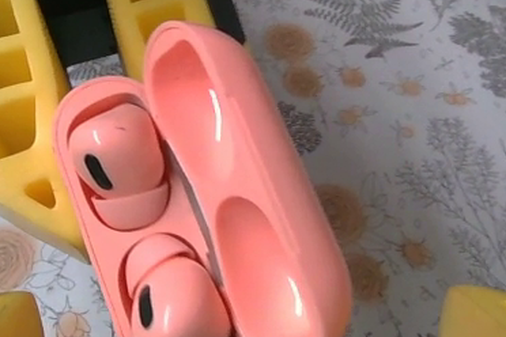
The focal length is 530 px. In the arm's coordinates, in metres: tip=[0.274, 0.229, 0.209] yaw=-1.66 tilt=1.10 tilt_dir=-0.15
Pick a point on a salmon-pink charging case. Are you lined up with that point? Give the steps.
Salmon-pink charging case: pixel (259, 249)
Going straight down, the gripper lands at: (241, 314)
Offset right in the image ≈ 0.001 m
Offset up in the image ≈ 0.006 m
Image right, in the arm's axes = (cos(yaw), sin(yaw)) = (cos(-1.66), sin(-1.66)) = (-0.089, -0.996)
Image up, in the arm's axes = (-sin(yaw), cos(yaw)) = (0.996, -0.089)
Move = offset right * image right + offset up * image up = 0.001 * (-0.089, -0.996) + 0.006 * (0.996, -0.089) = (0.006, -0.002) m
Target = tip + move = (0.274, 0.229) + (0.006, -0.002) = (0.280, 0.227) m
Distance to move = sqrt(0.006^2 + (-0.002)^2) = 0.006 m
Lined up (within 0.02 m)? 0.006 < 0.02, so yes
